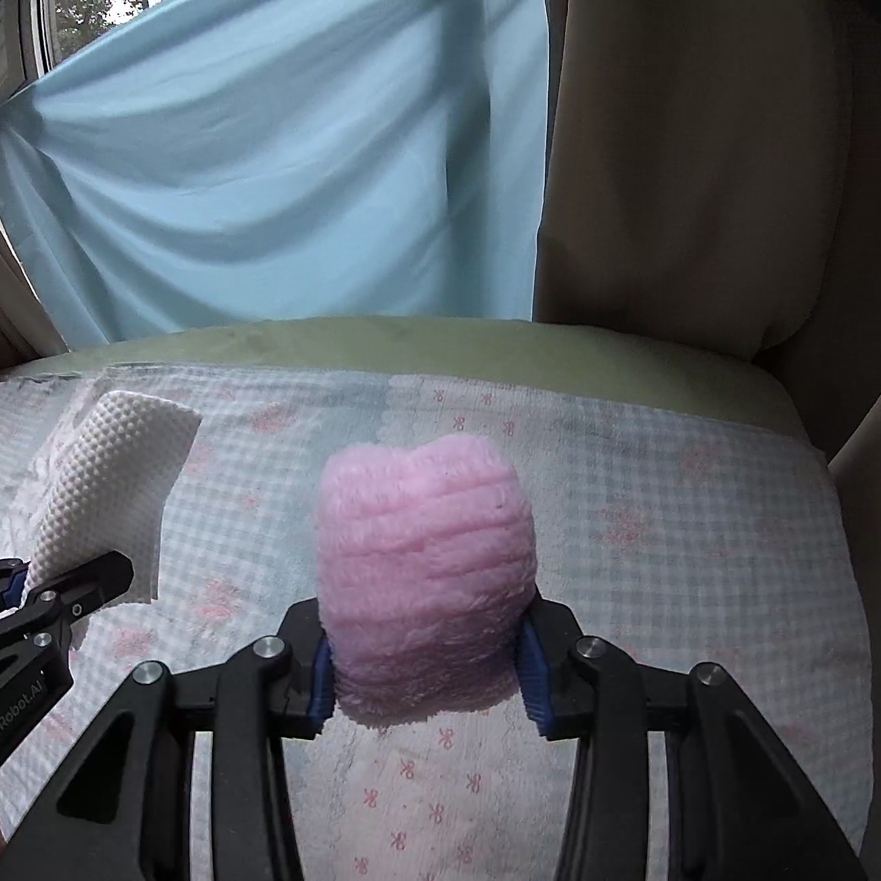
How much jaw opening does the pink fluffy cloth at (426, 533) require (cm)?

about 5.1 cm

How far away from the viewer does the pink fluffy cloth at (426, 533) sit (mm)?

about 89 mm

